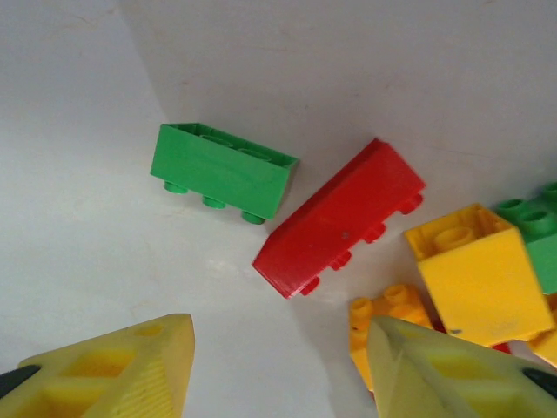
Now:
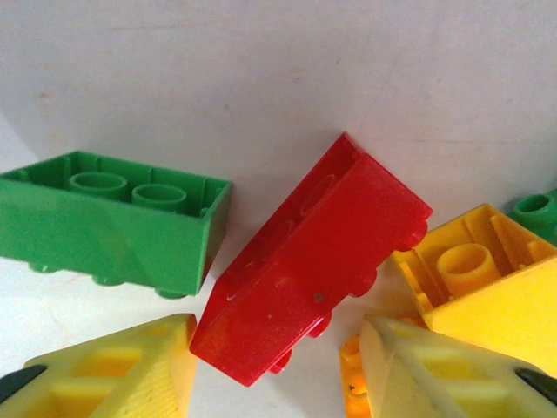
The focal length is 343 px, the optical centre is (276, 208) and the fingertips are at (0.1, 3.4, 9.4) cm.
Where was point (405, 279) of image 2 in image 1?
[410, 246]
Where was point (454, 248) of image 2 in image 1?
[449, 230]
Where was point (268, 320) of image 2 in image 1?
[309, 248]
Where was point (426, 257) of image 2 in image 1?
[428, 234]
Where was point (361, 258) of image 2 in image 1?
[375, 212]
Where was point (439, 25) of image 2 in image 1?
[459, 72]
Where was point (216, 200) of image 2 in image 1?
[291, 164]
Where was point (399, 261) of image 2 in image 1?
[409, 237]
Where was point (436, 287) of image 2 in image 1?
[430, 250]
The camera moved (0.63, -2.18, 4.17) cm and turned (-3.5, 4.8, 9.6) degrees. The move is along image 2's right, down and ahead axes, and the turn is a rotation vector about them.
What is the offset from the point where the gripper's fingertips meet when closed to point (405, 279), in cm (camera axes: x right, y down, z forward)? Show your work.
Same point in image 1: (410, 246)
Lens distortion: small
Corrected for the turn = (410, 246) rotated by (3.5, -4.8, -9.6) degrees = (380, 204)
Disparity in y = 204 - 279 = -75 px
Pixels from centre = 204 - 208 = -4 px
Depth = (focal length × move down - pixels from centre × move ahead) / disparity = (343 × (-2.18) - (-4) × 4.17) / (-75) = (-747.74 - (-16.68)) / (-75) = -731.06 / (-75) = 9.7 cm
Right of the camera = (x - centre x) × depth / focal length = (405 - 276) × 9.7 / 343 = 3.6 cm
Down from the camera = (y - centre y) × depth / focal length = (279 - 208) × 9.7 / 343 = 2.0 cm
Offset = (right, down, depth) - fingertips = (3.6, 2.0, 9.7) - (0.1, 3.4, 9.4) = (3.5, -1.4, 0.3) cm
Would the fingertips close on that exact spot? maybe
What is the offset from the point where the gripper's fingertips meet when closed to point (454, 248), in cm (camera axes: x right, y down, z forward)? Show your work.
Same point in image 1: (449, 230)
Lens distortion: small
Corrected for the turn = (449, 230) rotated by (3.5, -4.8, -9.6) degrees = (414, 183)
Disparity in y = 183 - 248 = -65 px
Pixels from centre = 183 - 208 = -25 px
Depth = (focal length × move down - pixels from centre × move ahead) / disparity = (343 × (-2.18) - (-25) × 4.17) / (-65) = (-747.74 - (-104.25)) / (-65) = -643.49 / (-65) = 9.9 cm
Right of the camera = (x - centre x) × depth / focal length = (454 - 276) × 9.9 / 343 = 5.1 cm
Down from the camera = (y - centre y) × depth / focal length = (248 - 208) × 9.9 / 343 = 1.2 cm
Offset = (right, down, depth) - fingertips = (5.1, 1.2, 9.9) - (0.1, 3.4, 9.4) = (5.0, -2.2, 0.5) cm
Would the fingertips close on that exact spot? no
